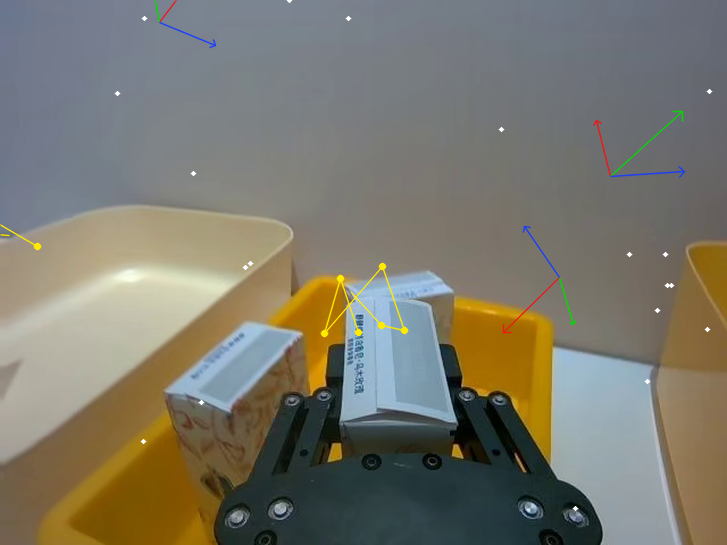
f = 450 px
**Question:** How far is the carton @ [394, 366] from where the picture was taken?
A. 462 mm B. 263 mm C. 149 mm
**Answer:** C. 149 mm

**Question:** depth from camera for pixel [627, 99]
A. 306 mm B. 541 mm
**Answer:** A. 306 mm

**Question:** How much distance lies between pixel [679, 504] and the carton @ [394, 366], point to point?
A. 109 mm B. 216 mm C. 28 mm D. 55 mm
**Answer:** B. 216 mm

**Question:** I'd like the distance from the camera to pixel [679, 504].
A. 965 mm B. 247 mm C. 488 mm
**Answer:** B. 247 mm

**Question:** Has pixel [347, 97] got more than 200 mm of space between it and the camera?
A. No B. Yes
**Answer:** B. Yes

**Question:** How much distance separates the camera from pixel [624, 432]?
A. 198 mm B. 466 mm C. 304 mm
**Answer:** C. 304 mm

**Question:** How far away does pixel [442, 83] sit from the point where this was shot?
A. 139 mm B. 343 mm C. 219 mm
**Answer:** B. 343 mm

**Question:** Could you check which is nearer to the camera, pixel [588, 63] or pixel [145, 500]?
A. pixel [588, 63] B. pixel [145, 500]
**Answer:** B. pixel [145, 500]

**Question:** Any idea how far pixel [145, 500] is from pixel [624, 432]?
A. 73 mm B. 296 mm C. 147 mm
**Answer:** B. 296 mm

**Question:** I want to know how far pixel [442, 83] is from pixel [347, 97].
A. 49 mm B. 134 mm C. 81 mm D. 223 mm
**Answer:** C. 81 mm

